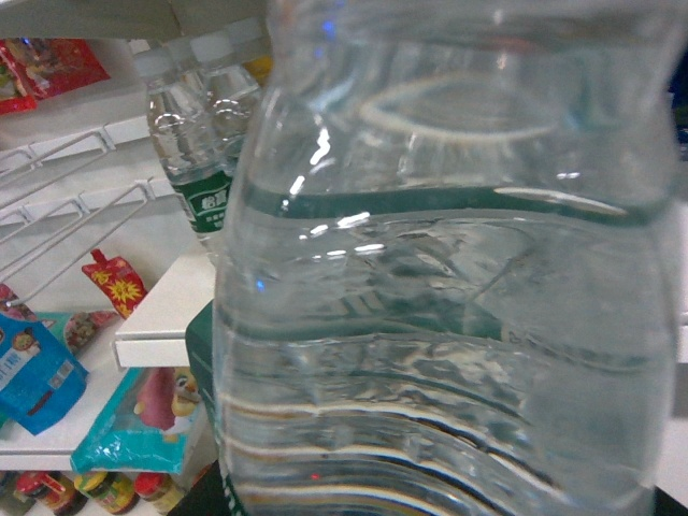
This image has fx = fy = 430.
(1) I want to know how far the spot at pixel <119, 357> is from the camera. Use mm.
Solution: 440 mm.
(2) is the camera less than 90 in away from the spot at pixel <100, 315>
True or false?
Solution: True.
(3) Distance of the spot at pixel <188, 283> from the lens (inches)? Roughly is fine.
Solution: 19 in.
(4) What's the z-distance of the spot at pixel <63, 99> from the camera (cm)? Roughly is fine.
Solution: 66 cm.
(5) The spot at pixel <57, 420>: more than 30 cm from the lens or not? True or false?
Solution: True.
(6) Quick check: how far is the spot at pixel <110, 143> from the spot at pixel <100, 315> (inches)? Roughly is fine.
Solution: 15 in.
